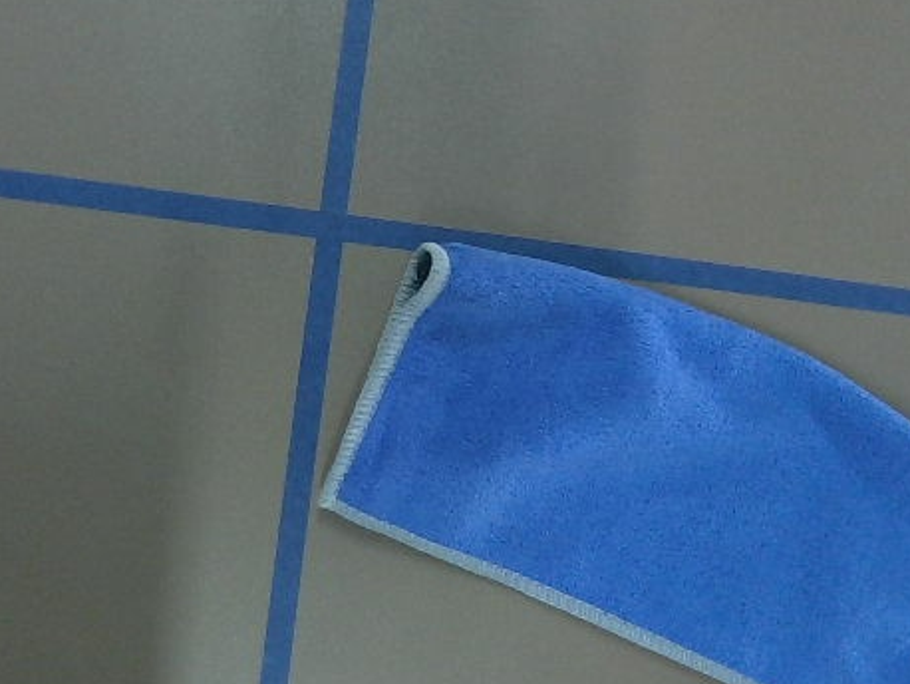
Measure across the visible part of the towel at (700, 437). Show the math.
Real size ≈ 12.2 cm
Endpoints: (610, 628), (752, 331)
Size in pixels = √((752 − 610)² + (628 − 331)²) = 329 px
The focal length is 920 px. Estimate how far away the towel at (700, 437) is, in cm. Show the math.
Distance = focal length × real size ÷ size in pixels = 920 × 12.2 ÷ 329 = 34.1 cm
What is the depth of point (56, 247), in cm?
33.0
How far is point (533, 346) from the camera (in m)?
0.34
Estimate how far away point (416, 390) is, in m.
0.34
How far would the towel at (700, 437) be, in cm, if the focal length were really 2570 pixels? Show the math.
Distance = focal length × real size ÷ size in pixels = 2570 × 12.2 ÷ 329 = 95.3 cm
